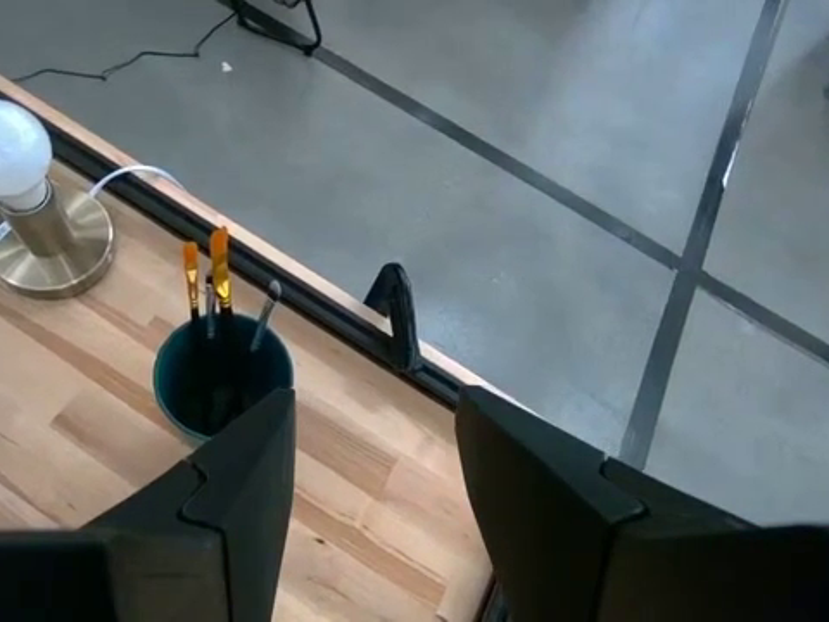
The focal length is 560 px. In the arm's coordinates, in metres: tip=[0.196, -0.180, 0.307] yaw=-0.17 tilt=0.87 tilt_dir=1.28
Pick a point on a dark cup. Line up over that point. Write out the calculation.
Dark cup: at (211, 377)
Where the gripper would land: (280, 558)
Error right in the picture ≈ -0.054 m
Error up in the picture ≈ 0.098 m
Picture right, in the arm's axes = (cos(yaw), sin(yaw)) = (cos(-0.17), sin(-0.17)) = (0.986, -0.169)
Picture up, in the arm's axes = (-sin(yaw), cos(yaw)) = (0.169, 0.986)
Move = error right · picture right + error up · picture up = -0.054 · (0.986, -0.169) + 0.098 · (0.169, 0.986) = (-0.037, 0.106) m
Target = tip + move = (0.196, -0.180) + (-0.037, 0.106) = (0.159, -0.074) m
Distance to move = √((-0.037)² + 0.106²) = 0.112 m
Lined up before moving (within 0.02 m)? 0.112 ≥ 0.02, so no
